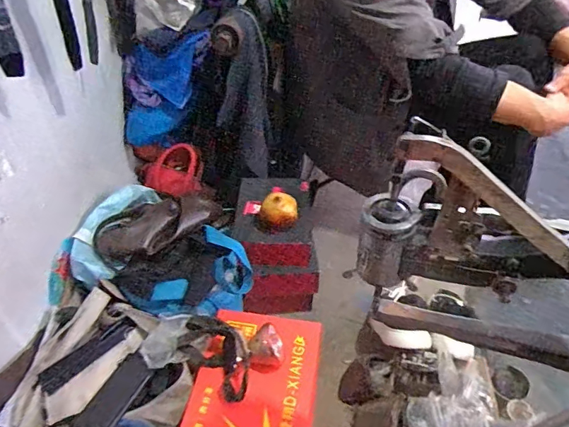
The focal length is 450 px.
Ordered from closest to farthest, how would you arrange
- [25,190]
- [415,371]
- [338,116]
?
[25,190]
[415,371]
[338,116]

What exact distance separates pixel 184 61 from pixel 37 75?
1.045 feet

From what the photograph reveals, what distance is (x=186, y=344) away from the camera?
0.784m

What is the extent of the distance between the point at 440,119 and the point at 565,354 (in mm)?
477

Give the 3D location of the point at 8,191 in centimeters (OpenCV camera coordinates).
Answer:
(-40.7, -3.2, 65.6)

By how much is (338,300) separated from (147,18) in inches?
29.05

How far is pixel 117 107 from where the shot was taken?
1.043 meters

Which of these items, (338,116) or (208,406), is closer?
(208,406)

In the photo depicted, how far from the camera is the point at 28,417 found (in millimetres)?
711

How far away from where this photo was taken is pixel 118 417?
736mm

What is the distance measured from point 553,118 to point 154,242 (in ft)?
2.512

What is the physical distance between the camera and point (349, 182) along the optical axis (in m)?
0.995

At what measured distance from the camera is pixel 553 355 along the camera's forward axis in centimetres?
51.4

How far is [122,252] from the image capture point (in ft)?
2.756

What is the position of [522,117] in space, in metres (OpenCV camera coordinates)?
(0.425, -0.171, 0.811)

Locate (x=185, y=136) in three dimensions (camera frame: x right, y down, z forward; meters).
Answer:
(-0.236, -0.184, 1.069)

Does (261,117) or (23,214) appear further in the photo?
(261,117)

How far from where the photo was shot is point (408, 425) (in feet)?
2.496

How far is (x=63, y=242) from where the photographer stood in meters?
0.856

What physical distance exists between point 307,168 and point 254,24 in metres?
0.321

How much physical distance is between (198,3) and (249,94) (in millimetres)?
214

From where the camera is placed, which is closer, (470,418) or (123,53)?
(470,418)

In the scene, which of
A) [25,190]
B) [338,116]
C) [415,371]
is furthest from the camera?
[338,116]
